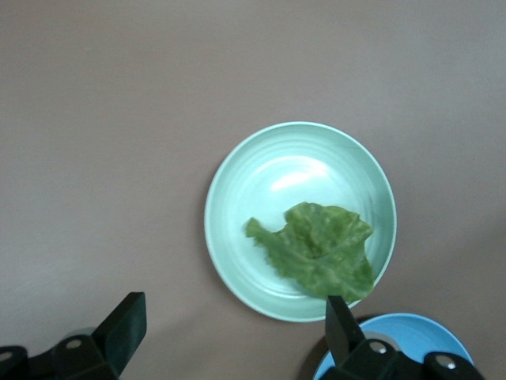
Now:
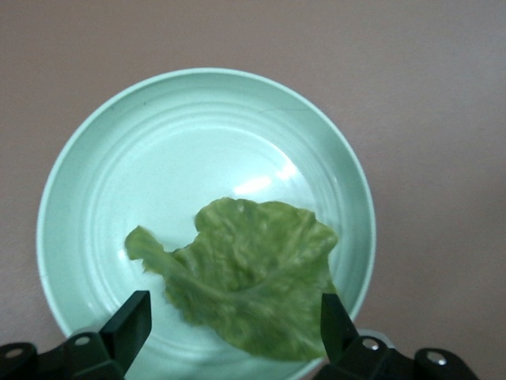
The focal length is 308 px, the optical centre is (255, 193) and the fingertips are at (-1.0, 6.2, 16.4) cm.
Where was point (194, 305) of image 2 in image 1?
[289, 265]
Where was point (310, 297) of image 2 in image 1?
[352, 265]
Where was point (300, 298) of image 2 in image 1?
[346, 266]
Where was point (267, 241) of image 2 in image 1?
[329, 230]
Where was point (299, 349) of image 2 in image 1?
[347, 294]
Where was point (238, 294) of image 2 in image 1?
[315, 260]
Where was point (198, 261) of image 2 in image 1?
[289, 240]
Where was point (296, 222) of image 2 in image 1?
[348, 220]
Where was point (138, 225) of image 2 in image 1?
[252, 216]
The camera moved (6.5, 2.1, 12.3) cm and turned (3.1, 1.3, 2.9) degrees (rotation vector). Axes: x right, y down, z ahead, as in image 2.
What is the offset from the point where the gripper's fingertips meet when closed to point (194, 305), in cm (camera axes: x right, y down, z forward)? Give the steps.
Same point in image 1: (289, 265)
Lens distortion: small
With the camera's turn undone = (289, 265) rotated by (-3.1, -1.3, -2.9) degrees = (286, 281)
Disparity in x = 286 - 194 = 92 px
Pixels from centre = 286 - 255 = 31 px
Depth = (focal length × move right - pixels from centre × move ahead) / disparity = (308 × 6.5 - 31 × 12.3) / 92 = (2002 - 381.3) / 92 = 1620.7 / 92 = 17.6 cm
Right of the camera = (x - centre x) × depth / focal length = (194 - 255) × 17.6 / 308 = -3.5 cm
Down from the camera = (y - centre y) × depth / focal length = (305 - 193) × 17.6 / 308 = 6.4 cm
From the fingertips = (right, down, depth) - fingertips = (-3.5, 6.4, 17.6) - (-1.0, 6.2, 16.4) = (-2.5, 0.2, 1.2) cm
Between the fingers? maybe
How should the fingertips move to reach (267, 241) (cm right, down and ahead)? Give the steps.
Same point in image 1: (329, 230)
Lens distortion: small
With the camera's turn undone = (329, 230) rotated by (-3.1, -1.3, -2.9) degrees = (324, 243)
Disparity in x = 324 - 267 = 57 px
Pixels from centre = 324 - 255 = 69 px
Depth = (focal length × move right - pixels from centre × move ahead) / disparity = (308 × 6.5 - 69 × 12.3) / 57 = (2002 - 848.7) / 57 = 1153.3 / 57 = 20.2 cm
Right of the camera = (x - centre x) × depth / focal length = (267 - 255) × 20.2 / 308 = 0.8 cm
Down from the camera = (y - centre y) × depth / focal length = (241 - 193) × 20.2 / 308 = 3.1 cm
From the fingertips = (right, down, depth) - fingertips = (0.8, 3.1, 20.2) - (-1.0, 6.2, 16.4) = (1.8, -3.1, 3.8) cm
Between the fingers? no
